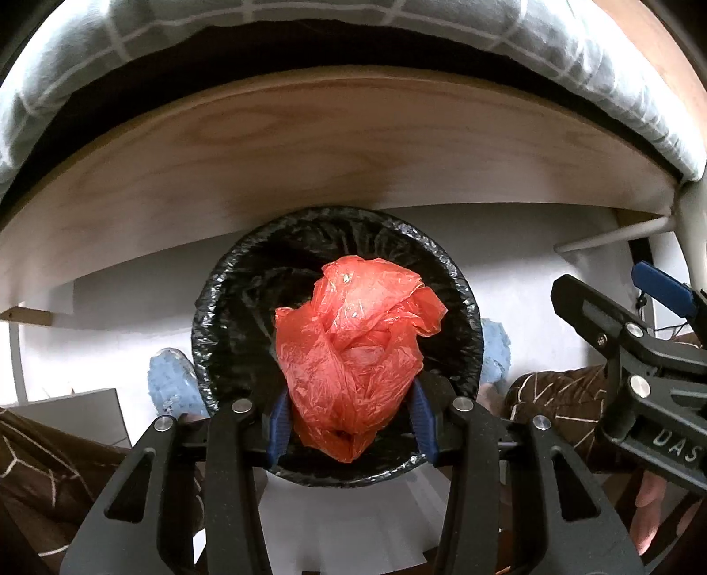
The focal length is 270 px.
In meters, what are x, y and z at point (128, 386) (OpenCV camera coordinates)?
(-0.500, 0.216, 0.428)

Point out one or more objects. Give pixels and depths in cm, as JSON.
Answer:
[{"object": "crumpled red plastic bag", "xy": [354, 358], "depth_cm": 9.4}, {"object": "black-lined trash bin", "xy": [230, 319], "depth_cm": 24.8}]

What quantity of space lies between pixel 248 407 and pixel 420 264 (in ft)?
0.755

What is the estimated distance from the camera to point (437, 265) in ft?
0.831

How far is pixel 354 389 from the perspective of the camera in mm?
85

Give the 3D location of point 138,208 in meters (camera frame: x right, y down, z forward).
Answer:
(-0.165, -0.064, 0.156)

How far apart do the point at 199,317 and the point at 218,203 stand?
0.102 metres

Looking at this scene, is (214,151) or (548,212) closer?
(214,151)

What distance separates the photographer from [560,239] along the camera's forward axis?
0.583 metres

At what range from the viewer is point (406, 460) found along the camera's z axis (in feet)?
0.770

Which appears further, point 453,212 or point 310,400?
point 453,212

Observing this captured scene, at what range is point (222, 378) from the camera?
0.238 meters

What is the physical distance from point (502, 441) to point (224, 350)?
0.811 ft

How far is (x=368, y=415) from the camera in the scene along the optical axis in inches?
3.22

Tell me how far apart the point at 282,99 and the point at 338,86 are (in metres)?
0.029

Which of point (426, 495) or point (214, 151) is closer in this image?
point (214, 151)

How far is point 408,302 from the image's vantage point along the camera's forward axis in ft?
0.376

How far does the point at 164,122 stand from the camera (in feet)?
0.311
